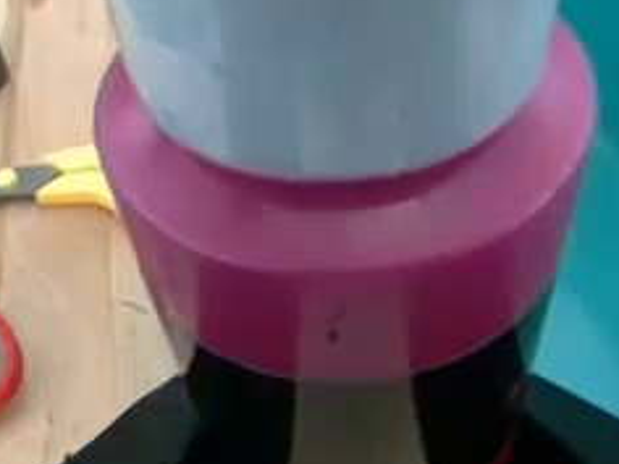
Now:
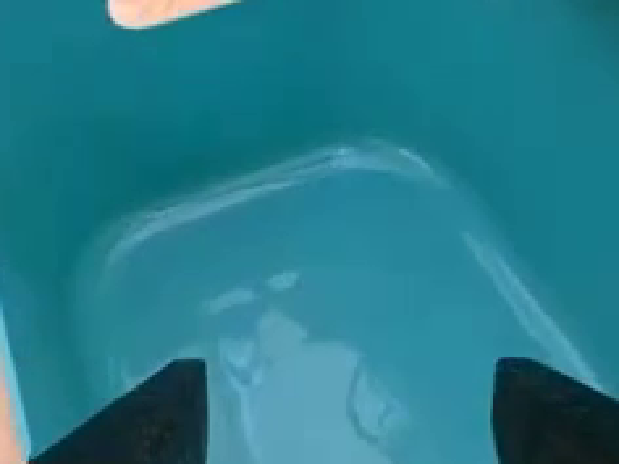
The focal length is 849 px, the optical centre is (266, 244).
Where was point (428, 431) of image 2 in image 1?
hidden
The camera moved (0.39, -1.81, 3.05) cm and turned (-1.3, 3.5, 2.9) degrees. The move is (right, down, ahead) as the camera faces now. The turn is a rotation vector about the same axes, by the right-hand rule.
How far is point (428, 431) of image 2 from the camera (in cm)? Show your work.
Match in image 1: hidden, so can't triangulate
Depth by eye ~ 26.9 cm
